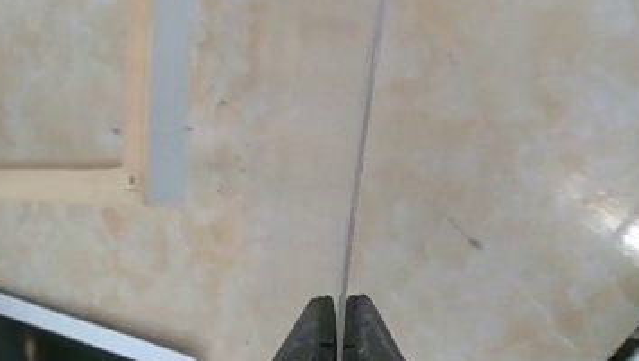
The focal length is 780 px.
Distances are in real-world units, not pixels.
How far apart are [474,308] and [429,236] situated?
0.044 metres

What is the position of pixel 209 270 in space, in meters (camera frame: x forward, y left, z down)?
(0.475, 0.066, 0.055)

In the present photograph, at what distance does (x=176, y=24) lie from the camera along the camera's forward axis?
0.338 metres

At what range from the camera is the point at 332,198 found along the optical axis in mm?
426

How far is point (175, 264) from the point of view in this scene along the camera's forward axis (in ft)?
1.596

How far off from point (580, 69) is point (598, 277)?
3.92 inches

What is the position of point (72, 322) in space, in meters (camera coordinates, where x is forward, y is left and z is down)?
(0.530, 0.166, 0.096)

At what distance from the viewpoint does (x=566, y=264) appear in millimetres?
371

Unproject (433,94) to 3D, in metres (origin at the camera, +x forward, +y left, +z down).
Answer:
(0.389, -0.058, -0.043)

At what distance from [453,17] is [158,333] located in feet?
0.900

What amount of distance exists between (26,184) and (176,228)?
113 mm

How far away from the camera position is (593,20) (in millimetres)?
347

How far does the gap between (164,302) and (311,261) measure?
0.114 metres

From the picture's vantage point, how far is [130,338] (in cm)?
50.6

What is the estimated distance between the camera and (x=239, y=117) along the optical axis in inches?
17.59

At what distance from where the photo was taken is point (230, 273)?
468mm

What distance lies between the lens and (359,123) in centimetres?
41.1

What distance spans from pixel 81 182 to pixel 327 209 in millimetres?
131
